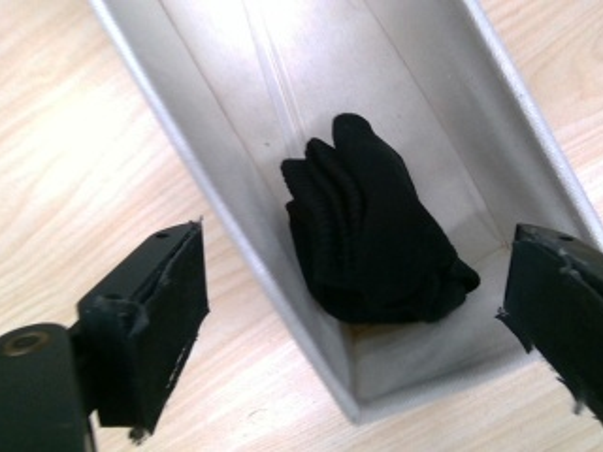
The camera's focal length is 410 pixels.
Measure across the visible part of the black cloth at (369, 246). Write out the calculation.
Real span ~ 10.1 cm
Edge pixels: (307, 149), (416, 319)
Span in pixels = sqrt((416 - 307)**2 + (319 - 149)**2) = 202 px
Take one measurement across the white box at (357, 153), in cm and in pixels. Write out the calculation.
Real span ~ 10.2 cm
Edge pixels: (229, 228), (511, 64)
Span in pixels = sqrt((511 - 229)**2 + (228 - 64)**2) = 326 px
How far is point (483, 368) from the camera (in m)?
0.127
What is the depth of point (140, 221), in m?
0.244
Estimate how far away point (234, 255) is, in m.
0.240
